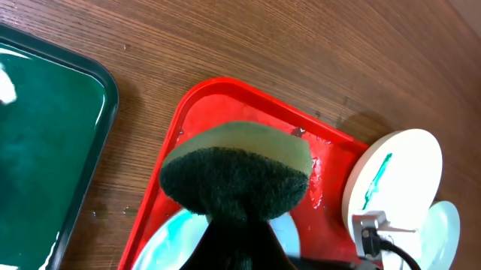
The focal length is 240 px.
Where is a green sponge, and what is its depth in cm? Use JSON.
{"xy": [236, 172], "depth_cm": 7.9}
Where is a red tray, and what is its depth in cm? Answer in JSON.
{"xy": [222, 100], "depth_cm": 23.6}
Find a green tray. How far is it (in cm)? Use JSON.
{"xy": [57, 119], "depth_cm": 18.0}
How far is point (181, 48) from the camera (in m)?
0.216
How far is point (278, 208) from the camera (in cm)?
8.5
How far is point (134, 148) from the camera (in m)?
0.209
